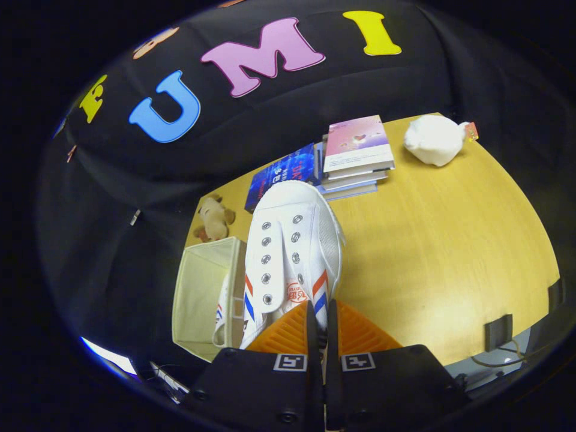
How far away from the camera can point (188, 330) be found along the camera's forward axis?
34.2 cm

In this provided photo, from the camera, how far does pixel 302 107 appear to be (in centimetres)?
63.4

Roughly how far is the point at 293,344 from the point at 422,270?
312 mm

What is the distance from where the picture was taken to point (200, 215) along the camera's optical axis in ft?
2.454

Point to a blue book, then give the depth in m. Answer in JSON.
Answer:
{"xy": [283, 173], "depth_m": 0.579}

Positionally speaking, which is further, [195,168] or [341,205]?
[195,168]

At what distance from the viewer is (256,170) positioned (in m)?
0.830

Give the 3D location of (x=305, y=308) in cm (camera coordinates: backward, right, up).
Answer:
(-11.8, 1.0, -7.1)

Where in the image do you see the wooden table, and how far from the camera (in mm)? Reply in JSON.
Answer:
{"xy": [445, 240], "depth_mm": 284}

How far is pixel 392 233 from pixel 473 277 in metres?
0.201

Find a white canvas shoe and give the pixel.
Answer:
[289,240]

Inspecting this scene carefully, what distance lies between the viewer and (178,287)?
1.272 feet

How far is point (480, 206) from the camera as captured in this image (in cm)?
26.7

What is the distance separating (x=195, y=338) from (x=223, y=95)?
861 mm

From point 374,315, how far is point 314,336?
0.268 m

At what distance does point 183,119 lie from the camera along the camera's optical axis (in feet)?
2.064

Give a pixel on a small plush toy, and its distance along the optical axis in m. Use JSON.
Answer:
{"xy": [214, 219], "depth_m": 0.675}

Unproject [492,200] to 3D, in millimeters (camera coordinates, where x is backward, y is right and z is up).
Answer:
(-252, 436, 48)

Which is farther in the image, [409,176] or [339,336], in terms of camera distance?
[409,176]

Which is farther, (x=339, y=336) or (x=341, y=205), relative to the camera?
(x=341, y=205)

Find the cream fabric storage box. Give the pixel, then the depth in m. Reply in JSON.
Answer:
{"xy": [201, 288], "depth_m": 0.437}

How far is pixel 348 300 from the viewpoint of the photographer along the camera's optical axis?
12.84 inches
